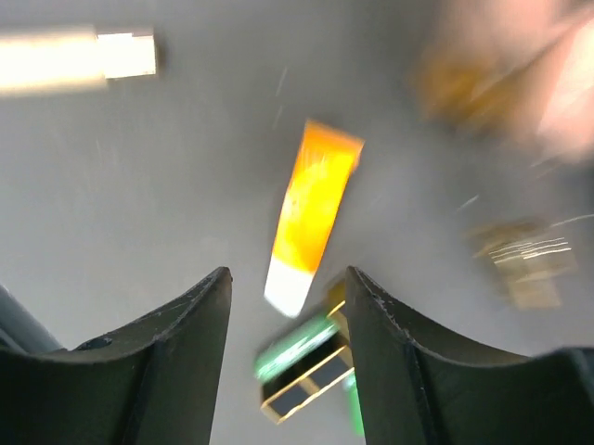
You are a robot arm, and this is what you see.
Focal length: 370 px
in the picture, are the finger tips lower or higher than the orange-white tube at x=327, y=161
In the picture, the finger tips appear lower than the orange-white tube at x=327, y=161.
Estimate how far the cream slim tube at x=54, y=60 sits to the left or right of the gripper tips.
The left/right gap between the gripper fingers and the cream slim tube at x=54, y=60 measures 12.7cm to the left.
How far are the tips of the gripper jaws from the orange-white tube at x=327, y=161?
Measured at the fingertips, my distance to the orange-white tube at x=327, y=161 is 7.7cm.
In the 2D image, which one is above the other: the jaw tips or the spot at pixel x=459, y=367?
In the 2D image, the jaw tips are above the spot at pixel x=459, y=367.
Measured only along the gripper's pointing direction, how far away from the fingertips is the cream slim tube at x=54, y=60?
Along the tool axis, the cream slim tube at x=54, y=60 sits beyond the tool tip by 11.4cm.
